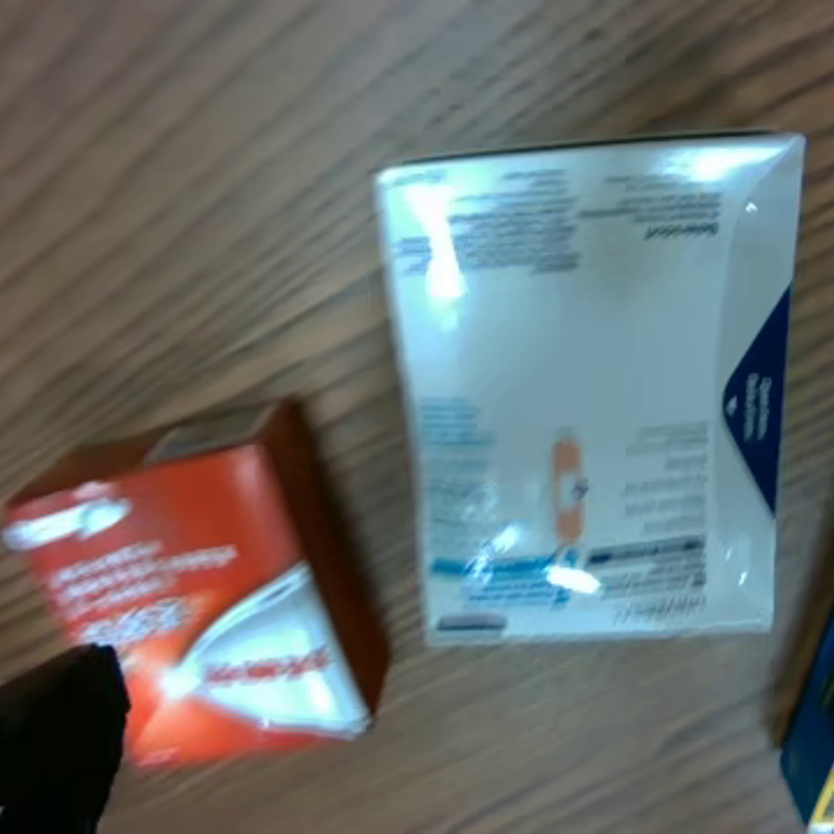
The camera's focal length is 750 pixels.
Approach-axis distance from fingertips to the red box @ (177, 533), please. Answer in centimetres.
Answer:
Around 8.1 cm to go.
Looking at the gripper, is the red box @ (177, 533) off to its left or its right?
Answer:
I'm going with left.
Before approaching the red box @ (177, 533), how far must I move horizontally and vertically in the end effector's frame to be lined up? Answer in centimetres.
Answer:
It's 7.2 cm to the left and 3.1 cm down.
